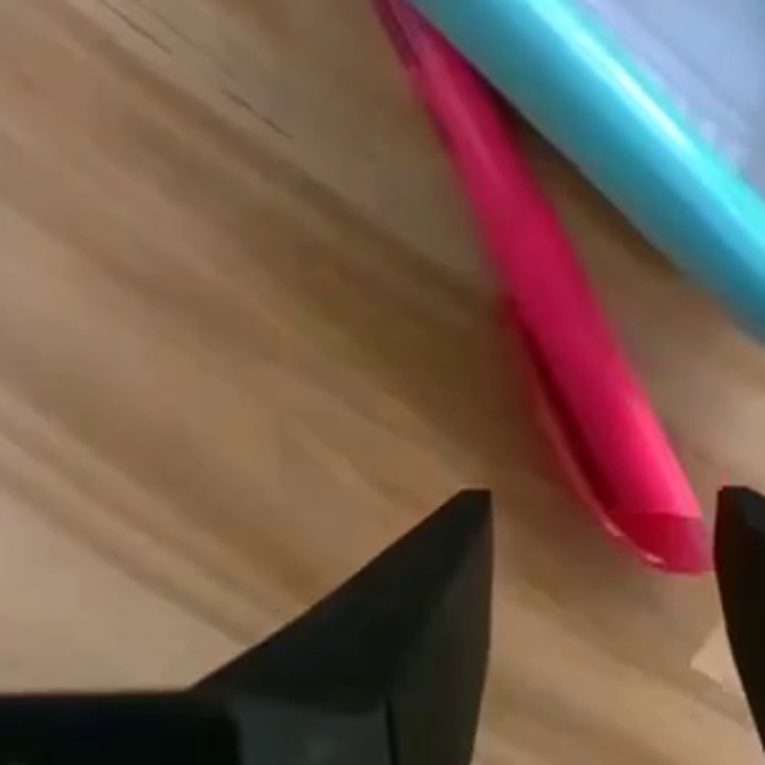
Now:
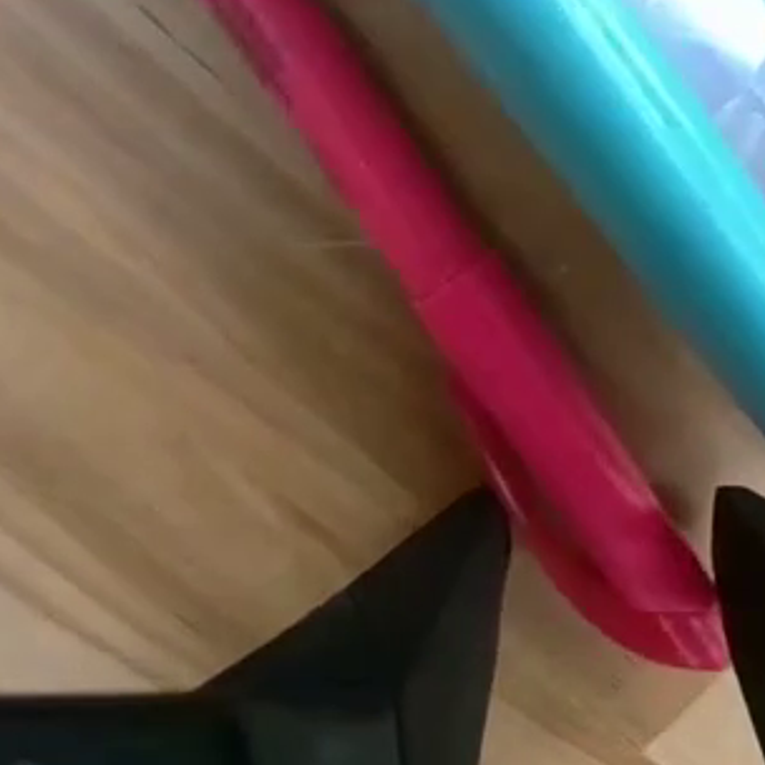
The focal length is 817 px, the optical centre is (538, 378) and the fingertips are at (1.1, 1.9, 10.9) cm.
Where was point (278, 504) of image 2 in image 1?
[364, 475]
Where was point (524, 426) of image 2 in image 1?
[558, 368]
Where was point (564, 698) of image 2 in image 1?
[615, 620]
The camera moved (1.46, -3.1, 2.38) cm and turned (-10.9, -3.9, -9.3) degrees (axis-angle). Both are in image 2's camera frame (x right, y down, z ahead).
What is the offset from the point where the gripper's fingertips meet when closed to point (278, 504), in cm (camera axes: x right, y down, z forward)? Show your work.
Match in image 1: (364, 475)
Lens distortion: small
Without the rotation = (364, 475) rotated by (10.9, 3.9, 9.3) degrees = (421, 295)
Disparity in y = 295 - 504 = -209 px
Pixels from centre = 295 - 378 = -83 px
Depth = (focal length * move down - pixels from centre * move ahead) / disparity = (817 * (-3.1) - (-83) * 2.38) / (-209) = (-2532.7 - (-197.54)) / (-209) = -2335.16 / (-209) = 11.2 cm
Right of the camera = (x - centre x) * depth / focal length = (278 - 538) * 11.2 / 817 = -3.6 cm
Down from the camera = (y - centre y) * depth / focal length = (504 - 378) * 11.2 / 817 = 1.7 cm
Offset = (right, down, depth) - fingertips = (-3.6, 1.7, 11.2) - (1.1, 1.9, 10.9) = (-4.7, -0.2, 0.3) cm
If I closed now, would that point be between the fingertips? maybe
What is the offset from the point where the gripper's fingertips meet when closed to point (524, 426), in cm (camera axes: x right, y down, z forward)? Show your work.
Match in image 1: (558, 368)
Lens distortion: small
Without the rotation = (558, 368) rotated by (10.9, 3.9, 9.3) degrees = (629, 219)
Disparity in y = 219 - 426 = -207 px
Pixels from centre = 219 - 378 = -159 px
Depth = (focal length * move down - pixels from centre * move ahead) / disparity = (817 * (-3.1) - (-159) * 2.38) / (-207) = (-2532.7 - (-378.42)) / (-207) = -2154.28 / (-207) = 10.4 cm
Right of the camera = (x - centre x) * depth / focal length = (524 - 538) * 10.4 / 817 = -0.2 cm
Down from the camera = (y - centre y) * depth / focal length = (426 - 378) * 10.4 / 817 = 0.6 cm
Offset = (right, down, depth) - fingertips = (-0.2, 0.6, 10.4) - (1.1, 1.9, 10.9) = (-1.3, -1.3, -0.5) cm
If I closed now, would that point be between the fingertips? maybe
